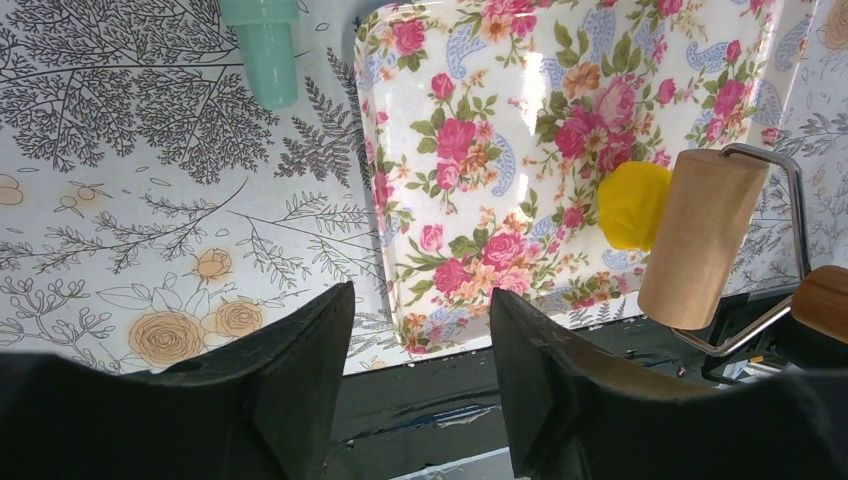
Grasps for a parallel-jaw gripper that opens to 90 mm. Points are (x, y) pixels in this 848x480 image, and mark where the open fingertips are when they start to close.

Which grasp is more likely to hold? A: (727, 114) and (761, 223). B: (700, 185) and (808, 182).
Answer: A

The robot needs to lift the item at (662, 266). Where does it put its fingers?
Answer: [[673, 337], [754, 222]]

